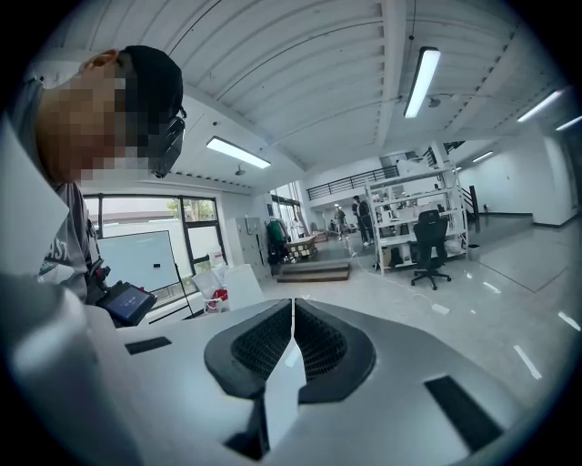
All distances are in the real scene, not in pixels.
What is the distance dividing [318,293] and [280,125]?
3.00 meters

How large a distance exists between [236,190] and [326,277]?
3.36 meters

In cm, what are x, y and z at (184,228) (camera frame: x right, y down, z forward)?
(-239.4, -7.8, 263.8)

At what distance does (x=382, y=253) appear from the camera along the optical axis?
2.39 meters

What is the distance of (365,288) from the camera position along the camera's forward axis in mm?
2229

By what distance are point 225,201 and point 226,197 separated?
134 mm

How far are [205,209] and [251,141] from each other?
217.4 centimetres

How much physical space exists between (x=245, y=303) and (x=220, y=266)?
7.979 ft

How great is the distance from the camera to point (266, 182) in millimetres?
4054

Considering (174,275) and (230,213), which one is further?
(230,213)

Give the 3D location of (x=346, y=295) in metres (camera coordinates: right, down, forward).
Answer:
(0.960, 1.098, 2.184)

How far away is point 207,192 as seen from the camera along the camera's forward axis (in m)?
3.06

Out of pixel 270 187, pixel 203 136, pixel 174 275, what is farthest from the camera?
pixel 270 187

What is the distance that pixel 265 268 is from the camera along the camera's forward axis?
3786 mm

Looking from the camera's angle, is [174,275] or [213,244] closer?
[174,275]

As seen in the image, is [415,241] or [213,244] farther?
[213,244]

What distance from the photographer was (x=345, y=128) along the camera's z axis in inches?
82.07

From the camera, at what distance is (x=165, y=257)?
69.36 inches

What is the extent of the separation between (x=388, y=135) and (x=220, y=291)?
14.450ft

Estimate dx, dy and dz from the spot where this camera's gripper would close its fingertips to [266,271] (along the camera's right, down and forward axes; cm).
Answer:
(-68.1, 107.5, 372.3)

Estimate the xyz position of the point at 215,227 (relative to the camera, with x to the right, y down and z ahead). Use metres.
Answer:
(-2.027, -0.117, 3.410)

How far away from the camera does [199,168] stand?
2.39 metres

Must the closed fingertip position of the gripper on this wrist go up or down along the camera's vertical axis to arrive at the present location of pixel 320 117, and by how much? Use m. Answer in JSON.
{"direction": "up", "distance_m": 1.846}

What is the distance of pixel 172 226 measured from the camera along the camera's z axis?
243.6 centimetres

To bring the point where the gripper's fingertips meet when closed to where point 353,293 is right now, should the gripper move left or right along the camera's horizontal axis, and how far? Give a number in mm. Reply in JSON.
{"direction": "right", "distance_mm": 1102}

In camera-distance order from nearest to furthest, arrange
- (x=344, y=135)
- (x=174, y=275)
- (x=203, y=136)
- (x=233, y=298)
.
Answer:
(x=233, y=298) → (x=203, y=136) → (x=174, y=275) → (x=344, y=135)

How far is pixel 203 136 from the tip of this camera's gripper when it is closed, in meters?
2.46
